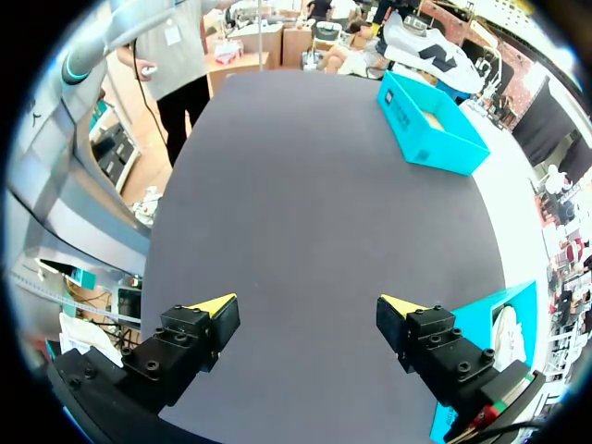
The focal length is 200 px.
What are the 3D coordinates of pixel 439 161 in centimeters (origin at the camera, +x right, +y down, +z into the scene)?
(38.9, -19.6, 46.0)

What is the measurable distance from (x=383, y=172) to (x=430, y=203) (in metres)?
0.150

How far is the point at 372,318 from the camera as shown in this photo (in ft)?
1.040

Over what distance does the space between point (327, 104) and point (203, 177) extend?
1.532 feet

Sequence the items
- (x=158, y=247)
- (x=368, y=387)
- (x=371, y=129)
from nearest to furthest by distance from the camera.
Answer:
(x=368, y=387) < (x=158, y=247) < (x=371, y=129)

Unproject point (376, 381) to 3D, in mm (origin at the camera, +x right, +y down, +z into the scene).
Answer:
(128, 289, 265)

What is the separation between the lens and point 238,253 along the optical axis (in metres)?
0.347

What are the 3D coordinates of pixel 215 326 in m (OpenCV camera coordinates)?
(-0.046, 0.048, 0.078)

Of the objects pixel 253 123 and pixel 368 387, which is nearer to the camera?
pixel 368 387

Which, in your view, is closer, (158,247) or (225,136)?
(158,247)

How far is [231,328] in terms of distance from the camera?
0.317 feet

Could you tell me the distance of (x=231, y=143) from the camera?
0.461 metres

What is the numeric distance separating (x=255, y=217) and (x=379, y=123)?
50.0 cm

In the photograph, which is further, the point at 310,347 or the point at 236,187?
the point at 236,187

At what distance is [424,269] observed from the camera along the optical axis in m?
0.361

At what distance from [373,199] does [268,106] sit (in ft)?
1.469

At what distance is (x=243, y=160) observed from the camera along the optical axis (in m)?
0.438

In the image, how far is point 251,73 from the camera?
0.667 m

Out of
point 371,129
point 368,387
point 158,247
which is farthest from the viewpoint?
point 371,129

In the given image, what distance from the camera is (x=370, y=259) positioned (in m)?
0.363

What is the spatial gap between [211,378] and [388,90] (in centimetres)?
92.2

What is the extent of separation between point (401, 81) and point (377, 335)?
32.65 inches

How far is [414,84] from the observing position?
1.742ft
